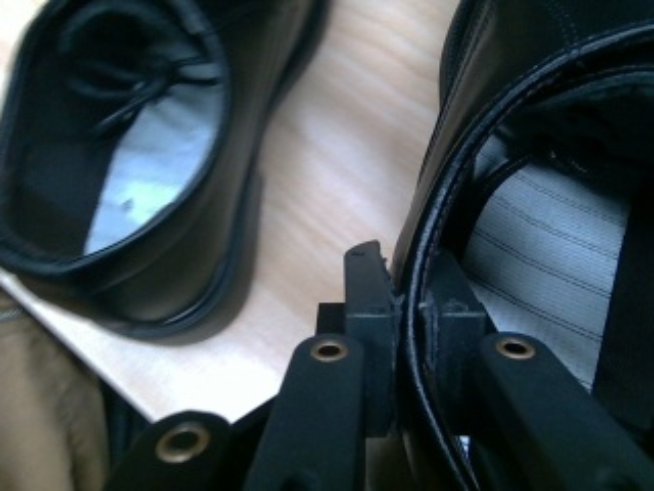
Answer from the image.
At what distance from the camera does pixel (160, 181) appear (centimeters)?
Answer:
about 24.2 centimeters
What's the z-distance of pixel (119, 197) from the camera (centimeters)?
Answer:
about 24.1 centimeters
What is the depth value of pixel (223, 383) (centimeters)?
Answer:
about 21.9 centimeters
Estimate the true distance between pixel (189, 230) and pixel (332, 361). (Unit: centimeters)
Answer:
about 11.8 centimeters
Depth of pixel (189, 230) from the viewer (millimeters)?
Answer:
about 171 millimeters
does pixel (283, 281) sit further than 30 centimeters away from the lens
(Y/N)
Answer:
N
